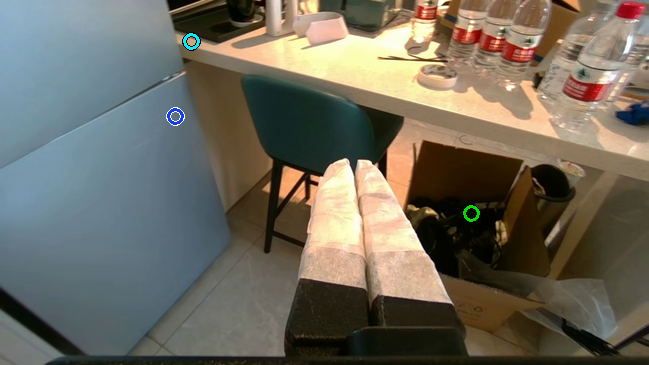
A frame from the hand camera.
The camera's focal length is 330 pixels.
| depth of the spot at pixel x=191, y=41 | 89 cm. |
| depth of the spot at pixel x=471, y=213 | 128 cm. |
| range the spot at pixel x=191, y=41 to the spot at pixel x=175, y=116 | 21 cm. |
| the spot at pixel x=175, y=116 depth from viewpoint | 90 cm. |
